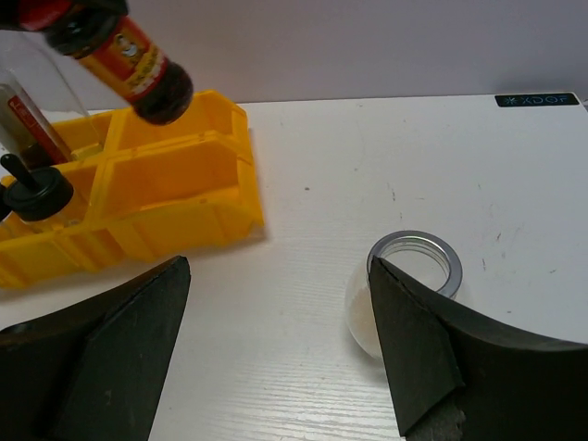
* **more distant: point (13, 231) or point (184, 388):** point (13, 231)
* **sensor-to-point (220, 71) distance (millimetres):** 614
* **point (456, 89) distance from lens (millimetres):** 579
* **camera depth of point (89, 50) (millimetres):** 276
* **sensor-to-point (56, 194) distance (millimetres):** 382
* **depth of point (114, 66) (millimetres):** 295
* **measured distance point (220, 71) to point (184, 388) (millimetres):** 496
